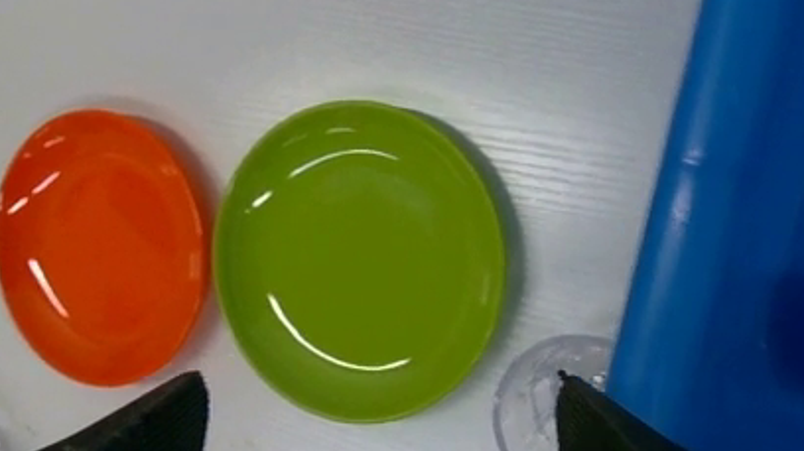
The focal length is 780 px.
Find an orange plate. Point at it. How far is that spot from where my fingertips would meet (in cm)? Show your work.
Where the fingertips would meet: pixel (379, 391), depth ≈ 14.9 cm
Orange plate: pixel (101, 243), depth ≈ 42.8 cm
Ahead = object depth − fingertip depth = 42.8 − 14.9 = 27.9 cm
Right of the fingertips ≈ -16.5 cm
Down from the fingertips ≈ -4.6 cm
Total distance = √(ahead² + right² + down²) = √(27.9² + (-16.5)² + (-4.6)²) = 32.7 cm
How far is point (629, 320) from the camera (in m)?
0.19
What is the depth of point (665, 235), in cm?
18.3
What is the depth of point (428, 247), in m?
0.35
